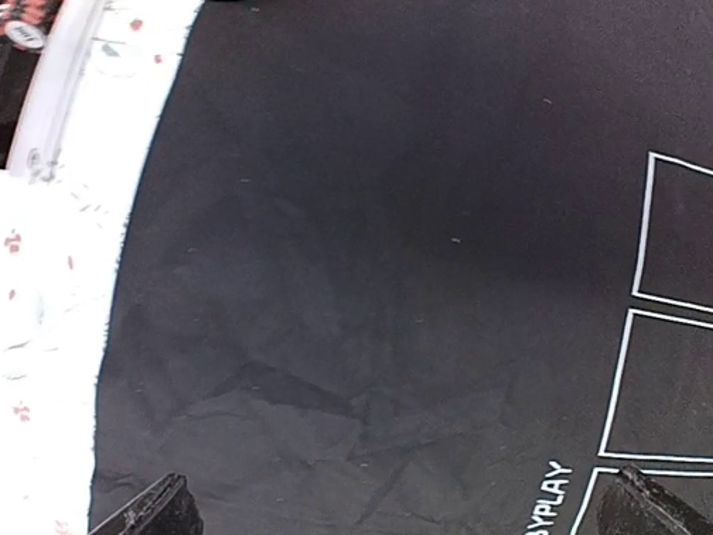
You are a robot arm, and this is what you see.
camera to the surface at <345, 528> distance pls
Use cm.
=> 20.3 cm
From this vantage point, how far off is the surface at <695, 92>? Use cm.
=> 19.7 cm
Camera distance of the surface at <380, 67>? Use cm.
=> 21.2 cm
